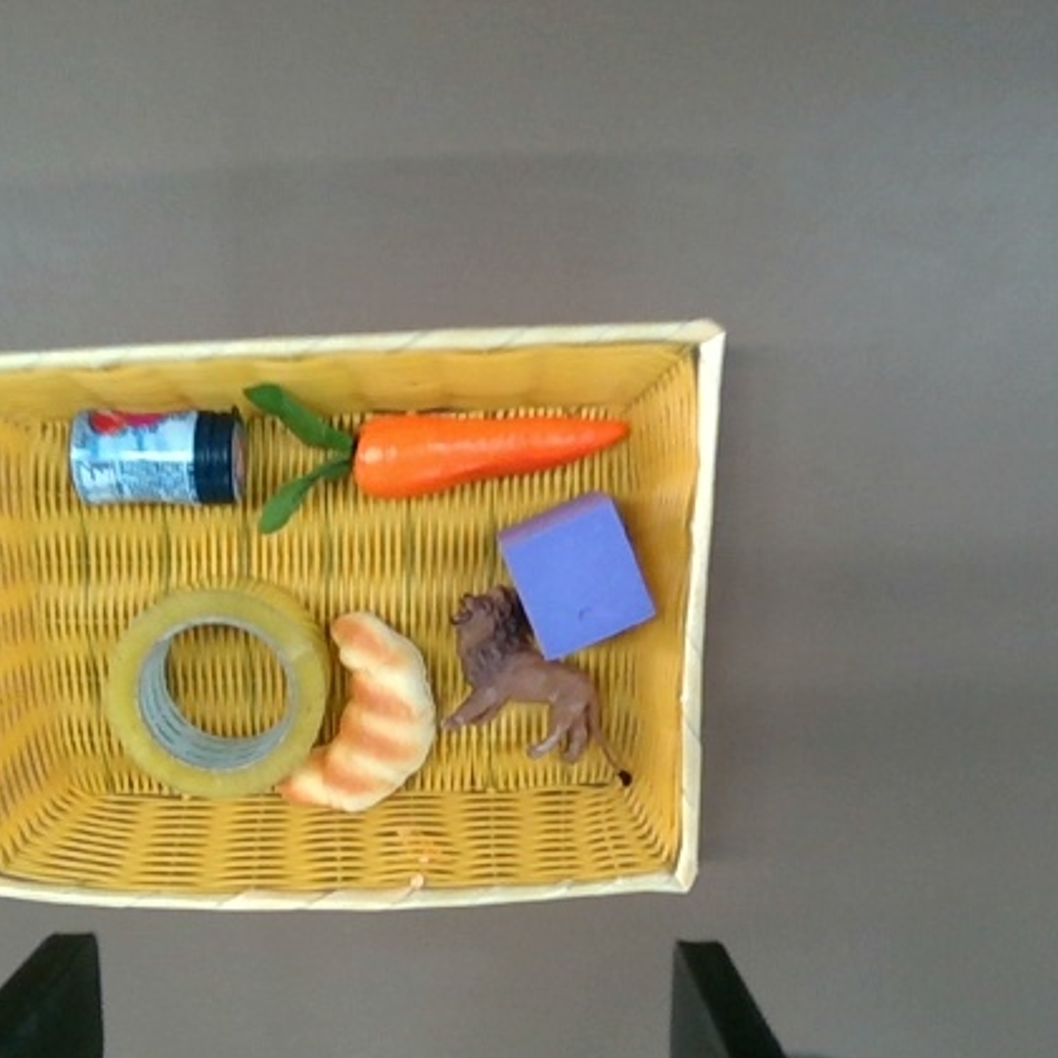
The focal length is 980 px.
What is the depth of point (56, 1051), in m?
0.134
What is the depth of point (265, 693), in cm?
55.3
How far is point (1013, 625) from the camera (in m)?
0.544
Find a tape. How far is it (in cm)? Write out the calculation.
Pixel: (205, 767)
Edges: (107, 690), (326, 690)
Span in the image = 326 − 107 = 219 px
Physical span ≈ 11.1 cm
Depth = focal length × physical span ÷ span in the image = 980 × 11.1 ÷ 219 = 49.7 cm
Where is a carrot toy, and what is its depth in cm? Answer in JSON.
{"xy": [399, 454], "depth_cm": 48.7}
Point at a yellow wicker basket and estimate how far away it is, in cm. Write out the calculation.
Pixel: (36, 578)
Edges: (304, 341), (332, 907)
Span in the image = √((332 − 304)² + (907 − 341)²) = 567 px
Physical span ≈ 28.9 cm
Depth = focal length × physical span ÷ span in the image = 980 × 28.9 ÷ 567 = 50.0 cm
